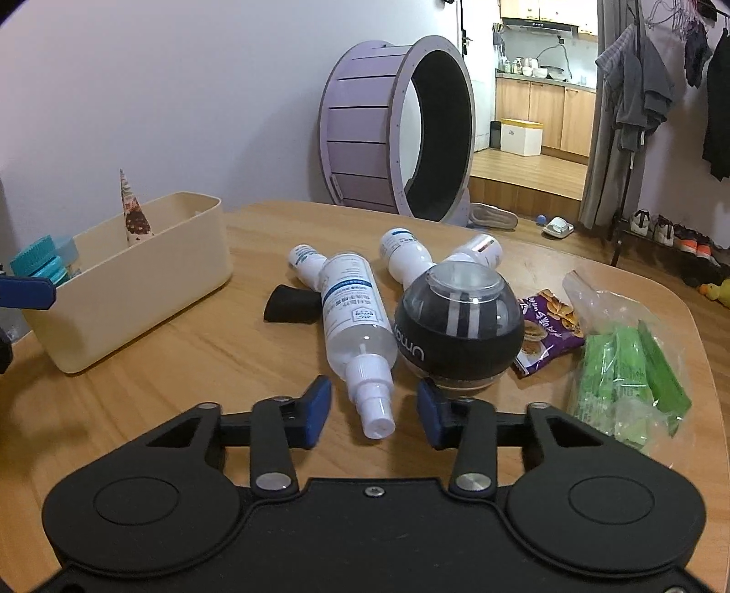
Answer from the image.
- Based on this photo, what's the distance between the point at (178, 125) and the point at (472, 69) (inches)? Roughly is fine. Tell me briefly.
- A string stretched from the point at (178, 125) to the point at (472, 69) would measure 93 in.
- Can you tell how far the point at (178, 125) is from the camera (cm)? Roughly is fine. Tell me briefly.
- From the viewpoint of this photo, the point at (178, 125) is 72 cm away.
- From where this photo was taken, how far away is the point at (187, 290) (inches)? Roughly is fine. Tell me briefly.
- The distance from the camera to the point at (187, 290) is 10 in.
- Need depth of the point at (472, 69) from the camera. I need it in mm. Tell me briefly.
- Seen from the camera, the point at (472, 69) lies at a depth of 2142 mm.
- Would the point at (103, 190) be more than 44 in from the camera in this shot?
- No.
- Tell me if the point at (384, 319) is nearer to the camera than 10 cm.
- No.
